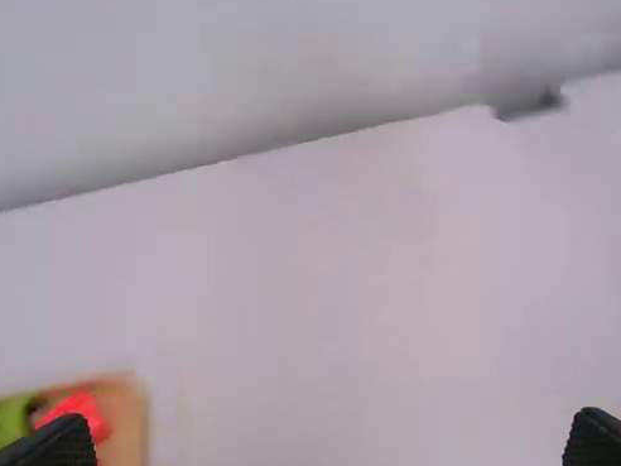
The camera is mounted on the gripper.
What's the depth to the point at column 333, row 400?
A) 167 millimeters
B) 587 millimeters
C) 313 millimeters
C) 313 millimeters
Tell me the distance from the viewpoint to the point at column 357, row 435.
A) 298 millimeters
B) 82 millimeters
C) 126 millimeters
D) 194 millimeters
A) 298 millimeters
camera to the point at column 319, row 9 distance pls
A) 773 millimeters
B) 1566 millimeters
C) 3169 millimeters
D) 382 millimeters
D) 382 millimeters
what is distance of the point at column 408, row 323 to the camera
A) 336 millimeters
B) 188 millimeters
C) 105 millimeters
A) 336 millimeters
